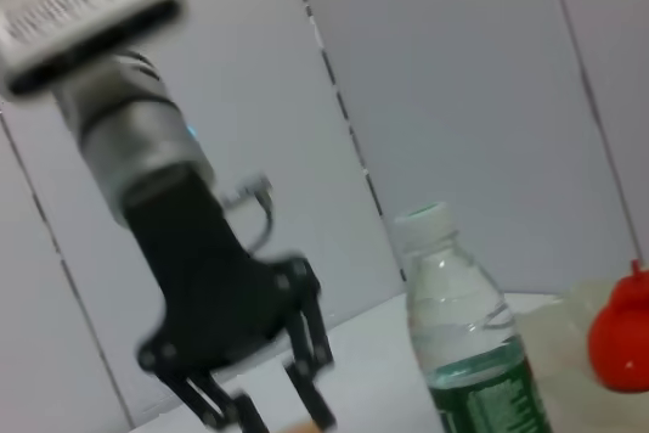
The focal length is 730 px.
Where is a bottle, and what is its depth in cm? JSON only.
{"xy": [467, 344], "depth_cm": 40.4}
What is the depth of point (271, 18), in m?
0.948
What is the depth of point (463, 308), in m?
0.403
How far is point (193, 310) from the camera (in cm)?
36.5
